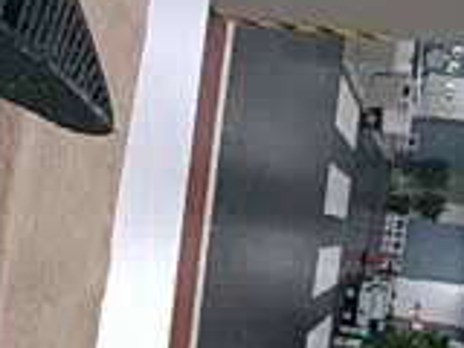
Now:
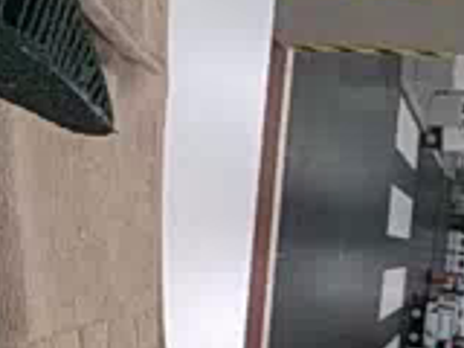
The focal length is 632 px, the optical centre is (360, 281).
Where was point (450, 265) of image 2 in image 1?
[386, 246]
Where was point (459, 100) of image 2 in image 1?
[400, 82]
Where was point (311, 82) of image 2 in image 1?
[252, 58]
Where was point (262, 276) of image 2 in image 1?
[196, 249]
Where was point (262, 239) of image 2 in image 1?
[197, 211]
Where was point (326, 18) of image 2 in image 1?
out of view
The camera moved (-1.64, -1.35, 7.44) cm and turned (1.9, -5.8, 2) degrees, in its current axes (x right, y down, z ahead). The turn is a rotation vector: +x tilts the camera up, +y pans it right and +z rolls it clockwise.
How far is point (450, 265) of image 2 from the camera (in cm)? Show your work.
Same point in image 1: (386, 246)
Lens distortion: small
Without the rotation = (386, 246) rotated by (-1.9, 5.8, -2) degrees = (450, 265)
Disparity in x = 450 - 450 = 0 px, too small to triangulate
Depth by eye ~ 1159.8 cm
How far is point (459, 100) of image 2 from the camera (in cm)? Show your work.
Same point in image 1: (400, 82)
Lens distortion: small
Without the rotation = (400, 82) rotated by (-1.9, 5.8, -2) degrees = (457, 100)
Disparity in x = 457 - 459 = -2 px, too small to triangulate
Depth by eye ~ 851.7 cm
